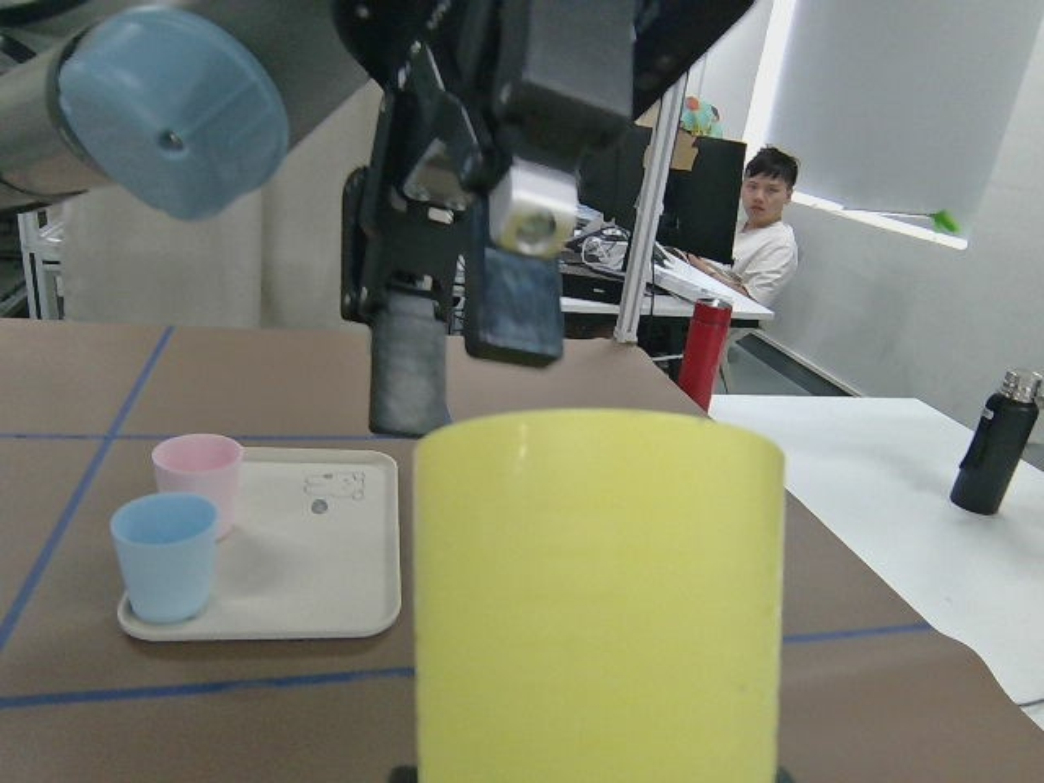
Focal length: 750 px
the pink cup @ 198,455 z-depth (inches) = 27.2
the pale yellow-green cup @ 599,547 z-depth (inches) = 4.4
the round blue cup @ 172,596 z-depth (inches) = 21.8
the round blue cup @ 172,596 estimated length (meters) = 0.099
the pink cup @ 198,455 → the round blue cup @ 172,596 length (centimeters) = 16.9
